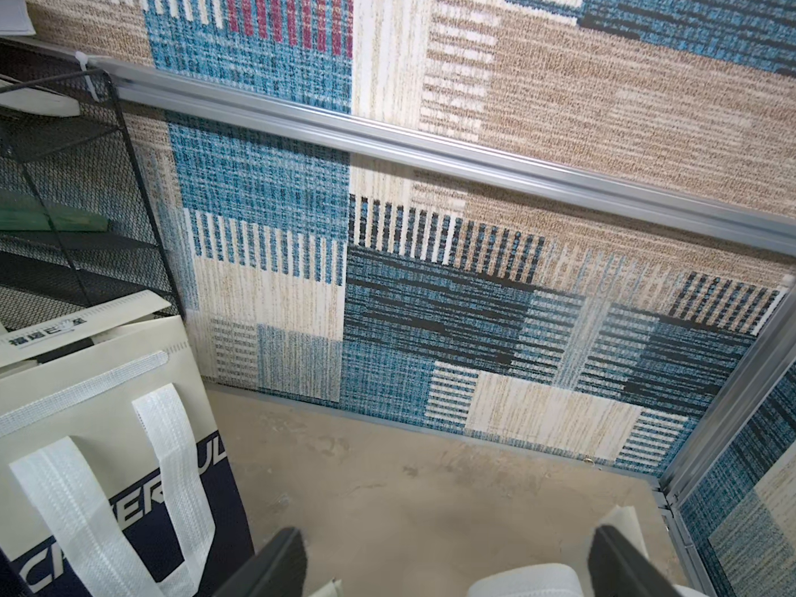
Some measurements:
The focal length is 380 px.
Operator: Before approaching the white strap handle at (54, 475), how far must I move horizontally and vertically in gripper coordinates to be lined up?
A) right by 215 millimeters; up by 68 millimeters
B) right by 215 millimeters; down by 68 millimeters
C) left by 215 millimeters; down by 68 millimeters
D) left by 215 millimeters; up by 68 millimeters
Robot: C) left by 215 millimeters; down by 68 millimeters
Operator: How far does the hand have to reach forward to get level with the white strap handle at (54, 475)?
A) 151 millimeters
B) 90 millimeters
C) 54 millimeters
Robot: B) 90 millimeters
